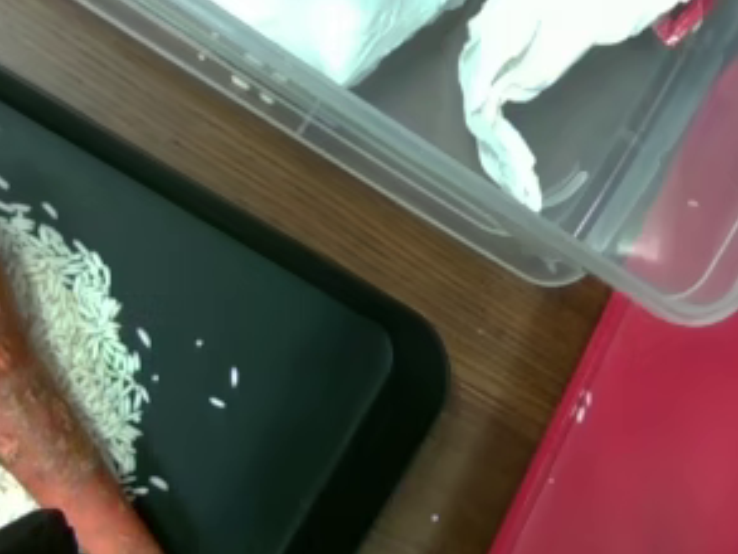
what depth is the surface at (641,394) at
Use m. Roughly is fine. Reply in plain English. 0.32 metres or so.
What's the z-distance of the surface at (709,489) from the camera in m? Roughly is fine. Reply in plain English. It's roughly 0.32 metres from the lens.
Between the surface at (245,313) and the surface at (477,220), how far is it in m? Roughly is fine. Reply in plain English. Straight line: 0.09 metres.
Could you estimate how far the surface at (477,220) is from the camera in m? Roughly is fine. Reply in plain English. I'd say 0.29 metres.
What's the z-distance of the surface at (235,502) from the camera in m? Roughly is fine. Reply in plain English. 0.29 metres or so.
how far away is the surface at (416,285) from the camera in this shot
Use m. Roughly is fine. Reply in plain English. It's 0.30 metres away.
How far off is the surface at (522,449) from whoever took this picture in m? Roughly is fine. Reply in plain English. Approximately 0.31 metres.
